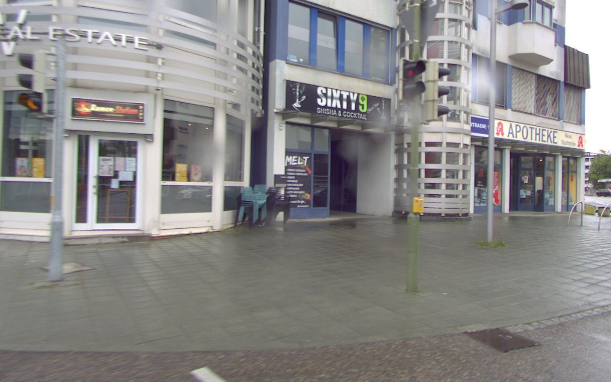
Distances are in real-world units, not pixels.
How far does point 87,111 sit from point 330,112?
7.46m

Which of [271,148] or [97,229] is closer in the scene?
[97,229]

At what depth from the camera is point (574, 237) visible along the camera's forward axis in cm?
1081

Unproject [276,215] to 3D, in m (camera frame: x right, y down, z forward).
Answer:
(-0.91, 0.73, 12.74)

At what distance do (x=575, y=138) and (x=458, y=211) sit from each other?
510 inches

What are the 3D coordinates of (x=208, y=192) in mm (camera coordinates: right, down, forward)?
(-2541, 36, 10784)

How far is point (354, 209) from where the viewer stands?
17492 millimetres

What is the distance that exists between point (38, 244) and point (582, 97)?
26.8 meters

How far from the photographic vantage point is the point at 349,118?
46.9ft

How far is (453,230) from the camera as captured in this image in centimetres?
1143

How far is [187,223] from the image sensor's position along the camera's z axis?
10.4m

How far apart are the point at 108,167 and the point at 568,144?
22728mm

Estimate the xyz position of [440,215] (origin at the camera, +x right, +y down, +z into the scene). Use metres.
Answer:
(4.70, 0.82, 14.25)

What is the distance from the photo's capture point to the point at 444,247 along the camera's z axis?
8853mm

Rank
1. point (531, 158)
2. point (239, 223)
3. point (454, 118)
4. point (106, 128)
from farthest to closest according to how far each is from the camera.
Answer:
1. point (531, 158)
2. point (454, 118)
3. point (239, 223)
4. point (106, 128)

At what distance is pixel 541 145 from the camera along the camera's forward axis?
65.4 feet

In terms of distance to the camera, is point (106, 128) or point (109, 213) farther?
point (109, 213)

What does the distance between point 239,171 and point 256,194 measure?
88.7 inches

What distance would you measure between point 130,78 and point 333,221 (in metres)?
7.04

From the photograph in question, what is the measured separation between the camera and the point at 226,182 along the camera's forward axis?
1146cm

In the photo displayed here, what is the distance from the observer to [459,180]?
14375 mm

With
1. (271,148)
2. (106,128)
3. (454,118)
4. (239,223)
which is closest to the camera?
(106,128)

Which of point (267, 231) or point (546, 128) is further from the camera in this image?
point (546, 128)
